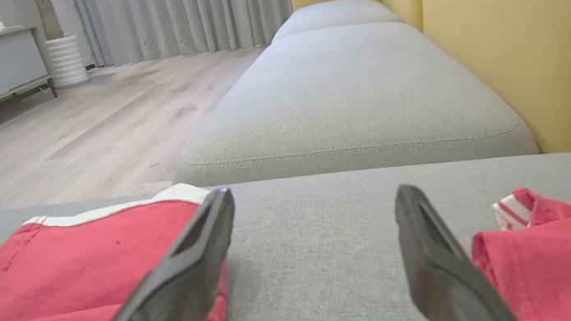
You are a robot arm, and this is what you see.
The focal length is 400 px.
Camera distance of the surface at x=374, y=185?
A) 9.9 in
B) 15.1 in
B

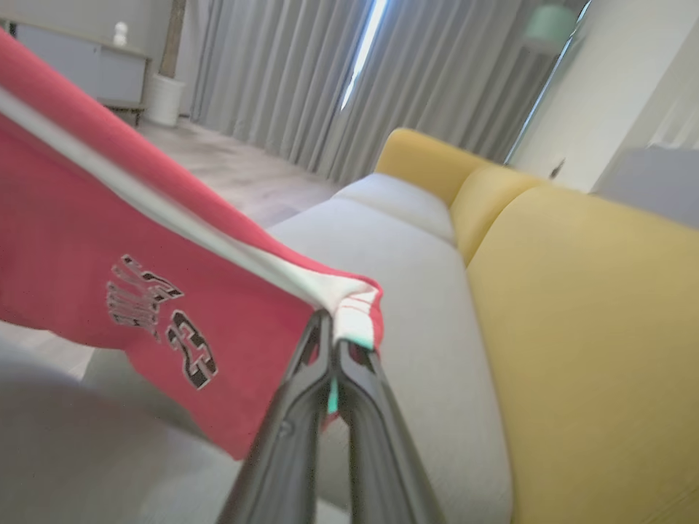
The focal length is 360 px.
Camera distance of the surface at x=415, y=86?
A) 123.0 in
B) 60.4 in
A

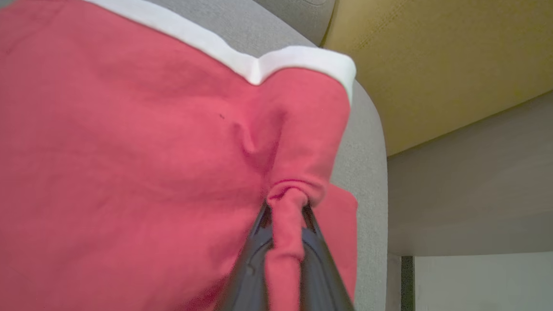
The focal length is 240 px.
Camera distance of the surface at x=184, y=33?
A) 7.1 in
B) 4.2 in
A

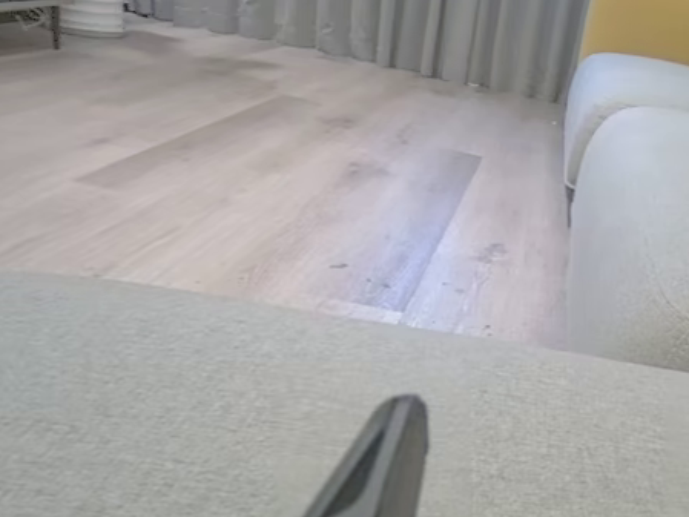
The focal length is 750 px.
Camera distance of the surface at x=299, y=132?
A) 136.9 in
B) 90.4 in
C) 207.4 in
B

